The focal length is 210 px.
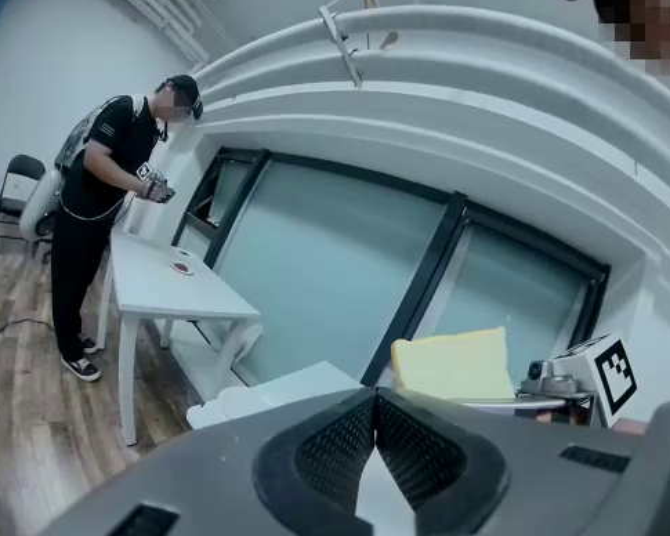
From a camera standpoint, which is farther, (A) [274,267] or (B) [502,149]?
(A) [274,267]

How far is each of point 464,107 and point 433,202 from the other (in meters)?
0.53

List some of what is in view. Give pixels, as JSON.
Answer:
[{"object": "bread", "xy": [453, 364]}]

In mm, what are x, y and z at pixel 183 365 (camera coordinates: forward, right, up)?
(1280, -1113, -665)

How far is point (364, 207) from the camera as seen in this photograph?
1.28 meters

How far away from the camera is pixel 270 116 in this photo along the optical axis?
149.2 centimetres

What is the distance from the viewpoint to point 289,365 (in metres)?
1.29

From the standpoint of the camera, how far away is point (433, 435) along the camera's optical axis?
0.188ft

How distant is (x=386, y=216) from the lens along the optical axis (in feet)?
3.94

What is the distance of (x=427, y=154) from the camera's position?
82.8 cm

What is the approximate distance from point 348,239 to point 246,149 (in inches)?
63.16

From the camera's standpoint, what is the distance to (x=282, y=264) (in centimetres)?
147.8

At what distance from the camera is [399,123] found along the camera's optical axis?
959mm

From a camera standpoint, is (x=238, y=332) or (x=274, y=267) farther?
(x=274, y=267)

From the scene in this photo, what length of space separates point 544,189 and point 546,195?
0.079ft

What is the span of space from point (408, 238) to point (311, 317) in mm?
750

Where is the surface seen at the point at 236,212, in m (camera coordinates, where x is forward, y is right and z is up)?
(1.789, -0.868, 0.494)

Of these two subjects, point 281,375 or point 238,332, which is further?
point 281,375
